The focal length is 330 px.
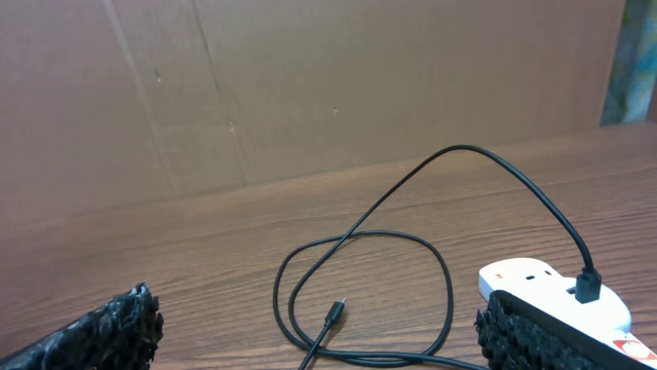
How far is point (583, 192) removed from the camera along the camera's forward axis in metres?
0.437

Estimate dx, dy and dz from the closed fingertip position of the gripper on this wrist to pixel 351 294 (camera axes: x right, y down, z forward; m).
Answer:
(0.027, 0.081, 0.253)

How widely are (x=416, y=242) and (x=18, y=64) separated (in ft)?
2.321

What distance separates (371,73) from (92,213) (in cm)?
61.1

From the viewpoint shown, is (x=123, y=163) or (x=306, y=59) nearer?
(x=306, y=59)

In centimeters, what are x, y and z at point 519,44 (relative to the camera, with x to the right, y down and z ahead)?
(32.5, -23.2, 55.2)

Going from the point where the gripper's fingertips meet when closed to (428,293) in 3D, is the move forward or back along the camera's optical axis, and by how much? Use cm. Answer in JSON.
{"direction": "forward", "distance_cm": 23.6}

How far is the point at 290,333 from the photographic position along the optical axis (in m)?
0.314

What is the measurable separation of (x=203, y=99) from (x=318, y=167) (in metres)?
0.240

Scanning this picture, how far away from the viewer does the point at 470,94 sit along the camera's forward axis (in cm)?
58.6

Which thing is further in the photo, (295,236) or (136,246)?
(136,246)

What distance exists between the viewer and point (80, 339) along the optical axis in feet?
0.213

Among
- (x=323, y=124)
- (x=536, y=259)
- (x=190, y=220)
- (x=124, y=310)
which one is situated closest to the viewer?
(x=124, y=310)

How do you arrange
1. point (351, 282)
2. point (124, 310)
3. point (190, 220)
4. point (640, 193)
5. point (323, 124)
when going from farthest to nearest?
1. point (323, 124)
2. point (190, 220)
3. point (640, 193)
4. point (351, 282)
5. point (124, 310)

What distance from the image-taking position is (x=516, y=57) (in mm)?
560

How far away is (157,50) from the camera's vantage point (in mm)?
556

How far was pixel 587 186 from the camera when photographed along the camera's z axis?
447 mm

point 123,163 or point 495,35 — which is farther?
point 123,163

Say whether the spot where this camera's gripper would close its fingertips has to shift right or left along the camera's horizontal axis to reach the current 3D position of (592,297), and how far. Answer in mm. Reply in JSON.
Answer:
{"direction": "right", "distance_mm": 179}

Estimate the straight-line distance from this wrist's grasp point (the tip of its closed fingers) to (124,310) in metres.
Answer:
0.050

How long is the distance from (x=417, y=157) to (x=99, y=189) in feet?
2.060

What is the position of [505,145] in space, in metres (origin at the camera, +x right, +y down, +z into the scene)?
(0.333, -0.071, 0.613)

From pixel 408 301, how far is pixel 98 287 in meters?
0.401

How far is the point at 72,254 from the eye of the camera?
0.533 meters

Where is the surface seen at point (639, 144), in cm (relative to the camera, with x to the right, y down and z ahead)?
(50.1, -6.3, 52.7)

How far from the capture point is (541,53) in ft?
1.834

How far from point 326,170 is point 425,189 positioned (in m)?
0.201
